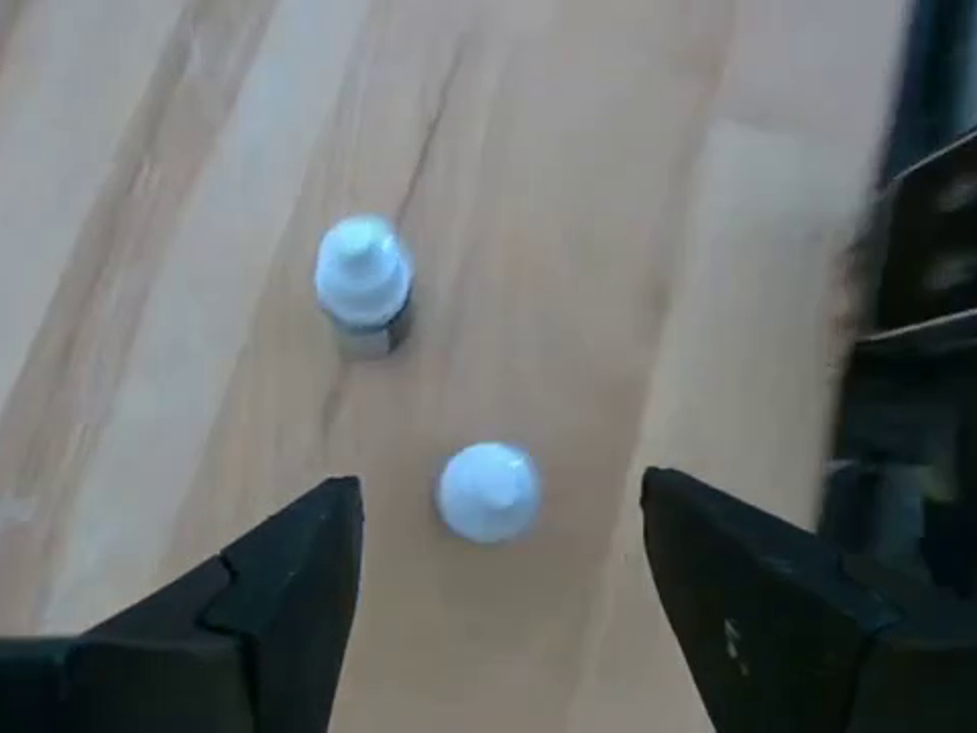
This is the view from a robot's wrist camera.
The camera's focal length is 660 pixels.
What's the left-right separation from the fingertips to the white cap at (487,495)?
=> Left: 0.2 cm.
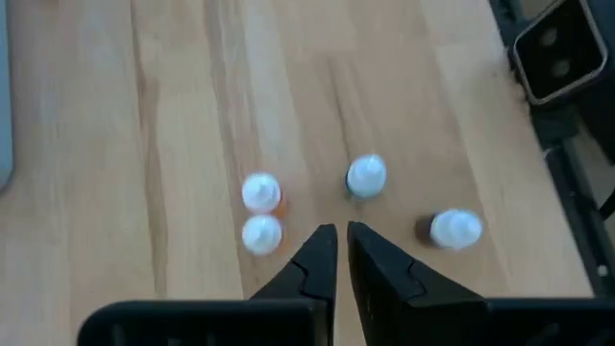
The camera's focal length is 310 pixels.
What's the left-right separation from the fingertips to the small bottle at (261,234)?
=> Left: 3.1 cm.
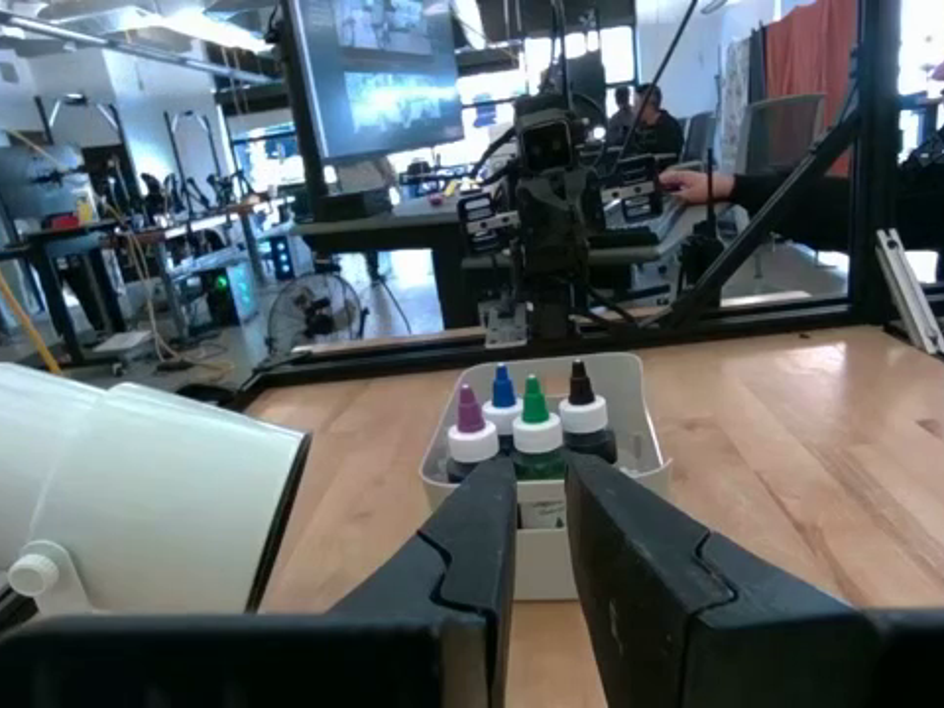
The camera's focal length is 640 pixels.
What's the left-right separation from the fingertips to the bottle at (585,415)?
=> Right: 5.2 cm.
